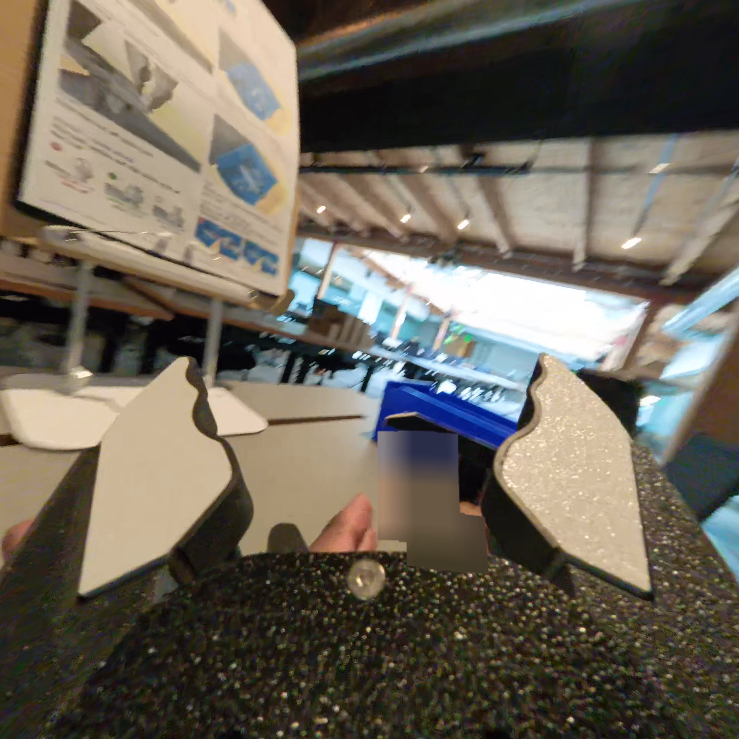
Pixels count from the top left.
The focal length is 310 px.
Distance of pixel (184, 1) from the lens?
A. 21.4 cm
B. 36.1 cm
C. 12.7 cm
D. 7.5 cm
B

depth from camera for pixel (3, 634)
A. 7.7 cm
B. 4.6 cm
B

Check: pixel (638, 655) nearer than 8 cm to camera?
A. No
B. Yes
B

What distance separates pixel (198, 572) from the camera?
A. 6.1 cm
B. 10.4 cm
A

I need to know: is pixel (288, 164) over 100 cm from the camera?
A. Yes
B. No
B

